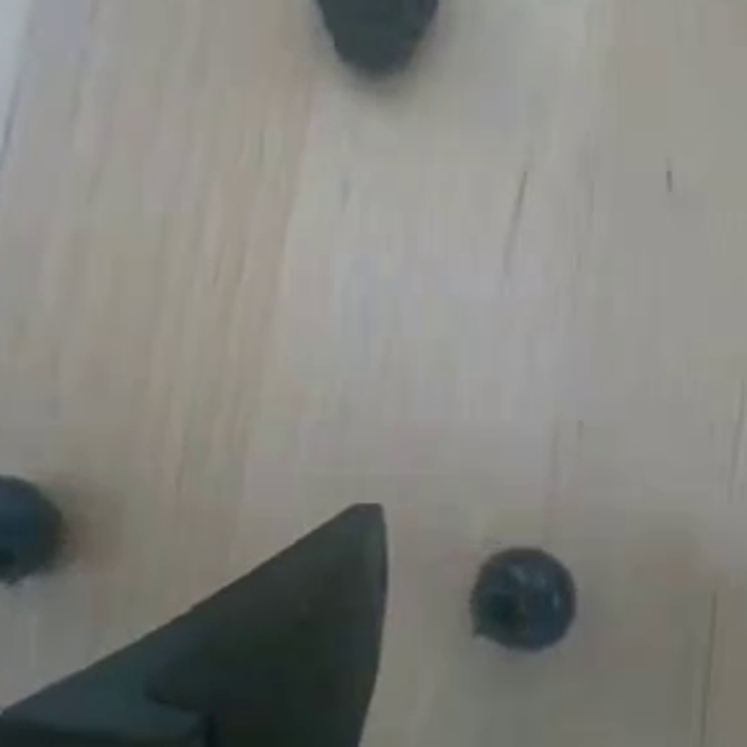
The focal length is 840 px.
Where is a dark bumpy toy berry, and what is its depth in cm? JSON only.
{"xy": [1, 520], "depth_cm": 11.7}
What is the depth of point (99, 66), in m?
0.135
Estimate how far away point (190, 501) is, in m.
0.128
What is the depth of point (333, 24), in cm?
13.3
